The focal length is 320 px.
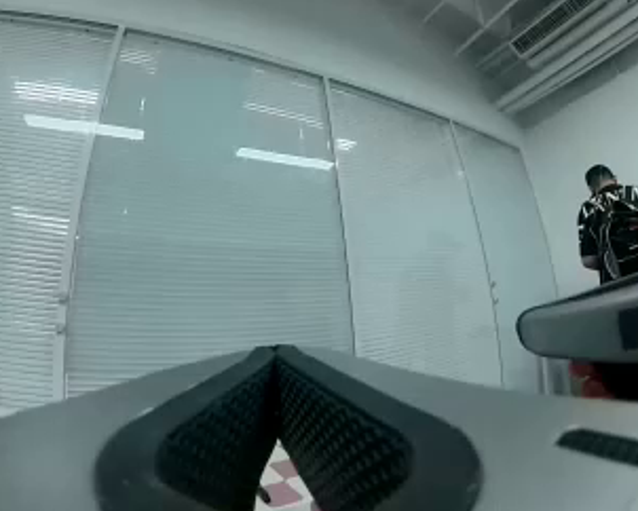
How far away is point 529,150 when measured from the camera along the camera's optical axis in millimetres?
2671

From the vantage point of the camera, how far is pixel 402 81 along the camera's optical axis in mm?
1886

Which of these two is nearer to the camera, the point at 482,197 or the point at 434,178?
the point at 434,178

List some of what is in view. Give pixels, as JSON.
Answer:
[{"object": "bystander", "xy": [626, 226]}]

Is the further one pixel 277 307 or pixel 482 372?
pixel 482 372

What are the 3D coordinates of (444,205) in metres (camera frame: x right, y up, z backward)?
(0.735, 0.269, -1.823)

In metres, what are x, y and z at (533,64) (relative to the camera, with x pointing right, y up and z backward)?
(1.823, 1.447, -2.114)

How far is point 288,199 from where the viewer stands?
1311 mm

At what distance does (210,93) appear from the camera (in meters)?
1.202

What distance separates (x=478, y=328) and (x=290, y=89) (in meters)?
1.633

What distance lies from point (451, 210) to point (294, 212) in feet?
3.377

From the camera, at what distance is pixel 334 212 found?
1.418 m

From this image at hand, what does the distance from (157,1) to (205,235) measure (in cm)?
120.4

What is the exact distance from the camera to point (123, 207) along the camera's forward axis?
0.965 metres

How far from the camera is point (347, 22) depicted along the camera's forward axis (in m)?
1.762

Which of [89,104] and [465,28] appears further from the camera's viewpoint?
[465,28]

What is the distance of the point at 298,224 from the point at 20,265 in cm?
102.7

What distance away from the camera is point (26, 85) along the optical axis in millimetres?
795
